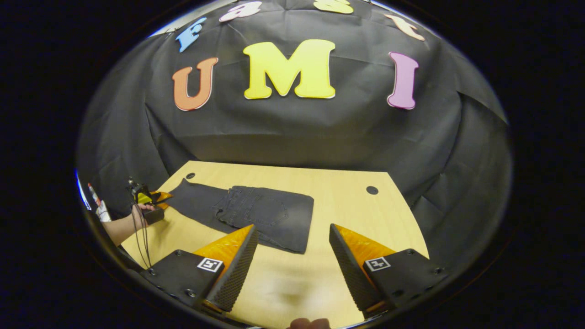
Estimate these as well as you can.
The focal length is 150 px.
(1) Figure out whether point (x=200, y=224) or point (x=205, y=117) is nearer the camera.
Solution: Point (x=200, y=224)
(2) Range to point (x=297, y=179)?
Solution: 62.5 centimetres
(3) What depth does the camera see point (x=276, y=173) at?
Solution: 66.1 centimetres
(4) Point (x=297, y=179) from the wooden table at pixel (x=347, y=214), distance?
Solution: 27.5 centimetres
